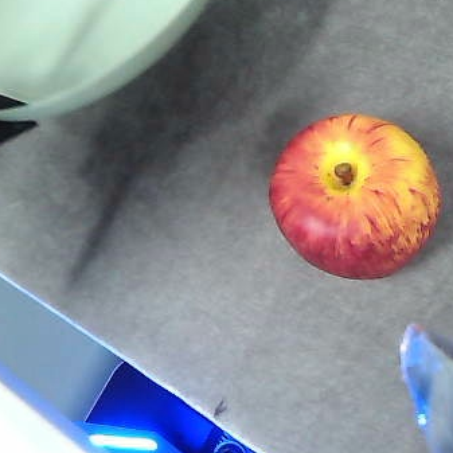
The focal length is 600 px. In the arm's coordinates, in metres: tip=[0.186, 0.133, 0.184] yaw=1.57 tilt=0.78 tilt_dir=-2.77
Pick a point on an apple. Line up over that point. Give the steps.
Apple: pixel (355, 190)
Where the gripper would land: (321, 399)
Gap right in the image ~ 0.029 m
Gap up in the image ~ 0.079 m
Image right, in the arm's axes = (cos(yaw), sin(yaw)) = (cos(1.57), sin(1.57)) = (0.001, 1.000)
Image up, in the arm's axes = (-sin(yaw), cos(yaw)) = (-1.000, 0.001)
Move = gap right * image right + gap up * image up = 0.029 * (0.001, 1.000) + 0.079 * (-1.000, 0.001) = (-0.079, 0.029) m
Goal = tip + move = (0.186, 0.133) + (-0.079, 0.029) = (0.107, 0.162) m
Distance to move = sqrt((-0.079)**2 + 0.029**2) = 0.084 m
Lined up already (within 0.02 m)? 0.084 >= 0.02, so no
